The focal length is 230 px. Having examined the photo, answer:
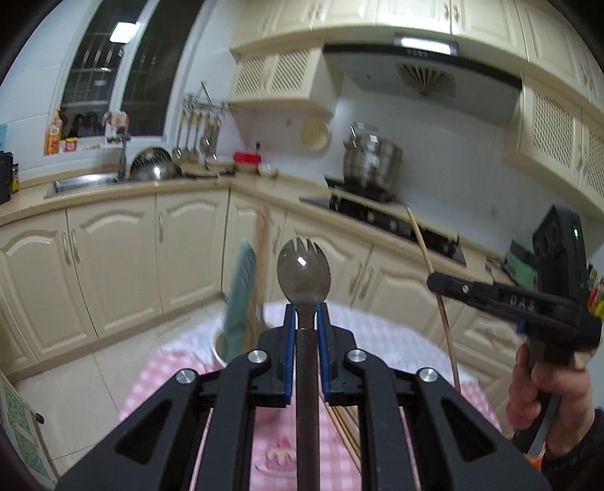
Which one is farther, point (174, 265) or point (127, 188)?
point (174, 265)

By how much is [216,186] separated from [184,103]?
769 mm

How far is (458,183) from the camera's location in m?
1.04

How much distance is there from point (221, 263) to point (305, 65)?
4.275 feet

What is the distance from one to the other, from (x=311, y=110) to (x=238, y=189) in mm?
770

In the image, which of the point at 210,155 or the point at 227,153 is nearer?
the point at 210,155

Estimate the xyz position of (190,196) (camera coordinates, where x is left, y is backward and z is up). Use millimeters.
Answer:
(549, -1002, 273)

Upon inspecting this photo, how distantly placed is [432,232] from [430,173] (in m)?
0.45

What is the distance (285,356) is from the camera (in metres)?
0.08

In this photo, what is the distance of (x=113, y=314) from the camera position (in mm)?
820

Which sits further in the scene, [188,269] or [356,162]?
[188,269]

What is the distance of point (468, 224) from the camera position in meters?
1.06

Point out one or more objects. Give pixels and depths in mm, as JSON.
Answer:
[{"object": "pink checked tablecloth", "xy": [272, 427], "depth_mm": 218}, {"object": "metal spork", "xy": [304, 270], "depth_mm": 129}]

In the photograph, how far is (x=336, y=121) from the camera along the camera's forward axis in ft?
4.42

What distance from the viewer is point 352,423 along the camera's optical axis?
238mm

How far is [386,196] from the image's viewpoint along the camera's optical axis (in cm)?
98.8

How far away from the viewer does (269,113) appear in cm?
161.1

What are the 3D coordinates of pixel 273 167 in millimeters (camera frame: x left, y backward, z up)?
(237, -1710, 665)
